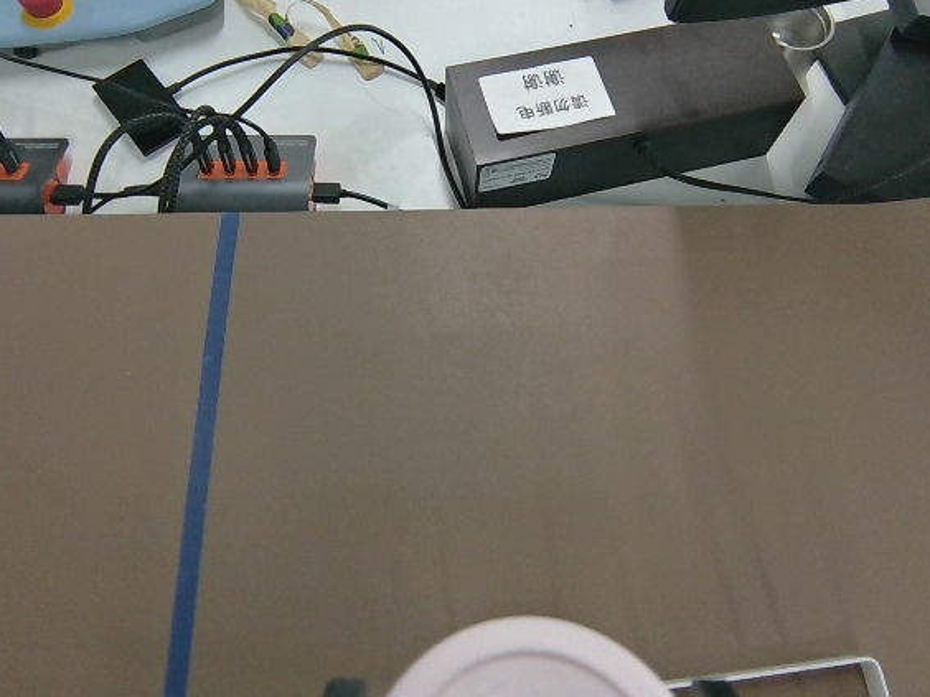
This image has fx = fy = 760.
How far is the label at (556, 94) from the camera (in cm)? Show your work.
Physical span ≈ 7.9 cm
Endpoints: (489, 108), (604, 85)
Span in the image = √((604 − 489)² + (108 − 85)²) = 117 px
Distance from the camera = focal length × physical span / span in the image = 760 × 7.9 / 117 = 51.3 cm
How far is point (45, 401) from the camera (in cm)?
37.6
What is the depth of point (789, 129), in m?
0.574
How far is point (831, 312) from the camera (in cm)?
40.6
